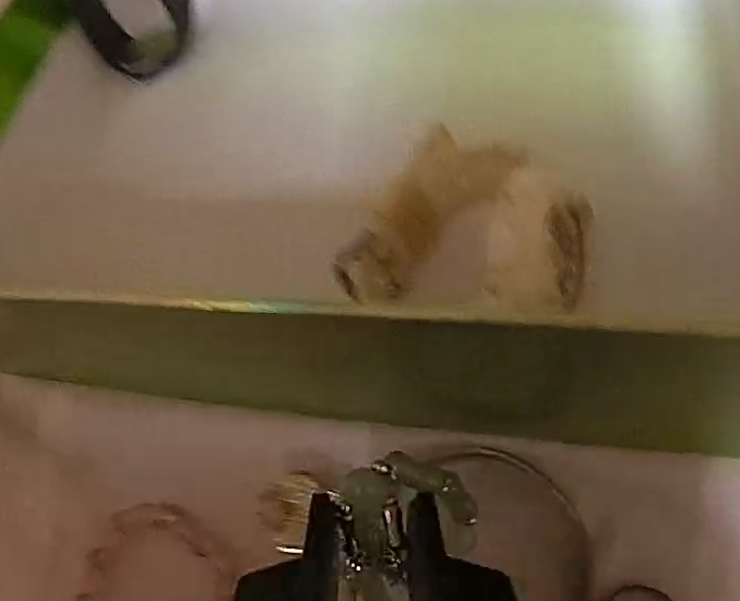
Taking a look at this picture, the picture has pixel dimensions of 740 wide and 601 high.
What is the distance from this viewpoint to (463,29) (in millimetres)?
240

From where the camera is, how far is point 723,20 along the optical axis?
206 mm

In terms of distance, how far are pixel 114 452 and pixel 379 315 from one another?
12.9 centimetres

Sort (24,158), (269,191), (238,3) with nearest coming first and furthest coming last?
(269,191) < (24,158) < (238,3)

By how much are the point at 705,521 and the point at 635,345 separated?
0.072 m

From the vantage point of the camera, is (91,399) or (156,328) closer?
(156,328)

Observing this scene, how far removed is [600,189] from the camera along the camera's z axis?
0.192 metres

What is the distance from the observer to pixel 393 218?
0.602 ft

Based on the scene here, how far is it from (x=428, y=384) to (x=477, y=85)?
0.128 metres

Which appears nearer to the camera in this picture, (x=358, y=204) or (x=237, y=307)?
(x=237, y=307)

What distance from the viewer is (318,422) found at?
0.184m

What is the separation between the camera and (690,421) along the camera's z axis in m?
0.130

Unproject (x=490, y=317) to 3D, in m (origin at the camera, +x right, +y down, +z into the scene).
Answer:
(0.019, 0.003, 0.105)

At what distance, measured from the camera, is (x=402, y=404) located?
0.157 meters

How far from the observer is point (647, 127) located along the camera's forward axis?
7.75 inches

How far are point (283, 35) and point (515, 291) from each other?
179 mm

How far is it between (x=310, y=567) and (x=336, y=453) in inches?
3.33

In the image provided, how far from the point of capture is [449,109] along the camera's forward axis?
22.3 centimetres

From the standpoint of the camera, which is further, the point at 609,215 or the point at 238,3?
the point at 238,3

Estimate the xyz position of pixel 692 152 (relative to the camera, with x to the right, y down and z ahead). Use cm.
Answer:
(9.9, -4.7, 18.8)

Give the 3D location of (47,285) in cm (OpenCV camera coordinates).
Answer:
(-12.6, -0.7, 24.3)

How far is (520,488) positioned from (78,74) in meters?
0.255

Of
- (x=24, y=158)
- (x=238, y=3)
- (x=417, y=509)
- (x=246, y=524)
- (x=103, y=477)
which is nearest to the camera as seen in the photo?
(x=417, y=509)
